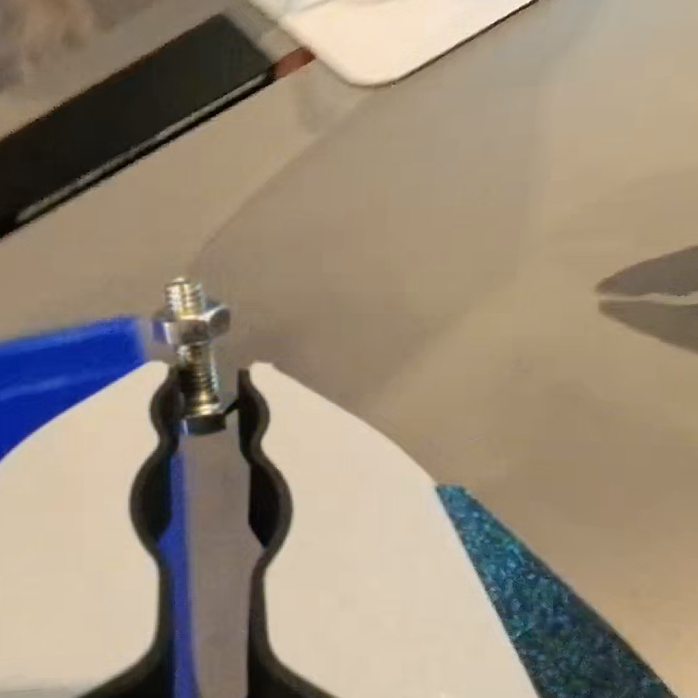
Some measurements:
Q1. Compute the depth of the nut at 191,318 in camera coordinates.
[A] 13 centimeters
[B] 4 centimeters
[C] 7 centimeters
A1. A

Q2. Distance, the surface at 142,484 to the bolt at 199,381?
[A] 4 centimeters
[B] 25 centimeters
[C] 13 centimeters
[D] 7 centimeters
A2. A

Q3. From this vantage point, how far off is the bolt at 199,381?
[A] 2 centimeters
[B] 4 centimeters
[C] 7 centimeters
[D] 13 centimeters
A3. D

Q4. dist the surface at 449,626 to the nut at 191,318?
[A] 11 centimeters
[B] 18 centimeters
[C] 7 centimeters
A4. C

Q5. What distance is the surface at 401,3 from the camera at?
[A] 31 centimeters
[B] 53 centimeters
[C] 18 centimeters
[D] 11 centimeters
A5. B

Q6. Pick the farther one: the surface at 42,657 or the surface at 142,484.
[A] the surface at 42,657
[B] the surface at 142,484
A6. B

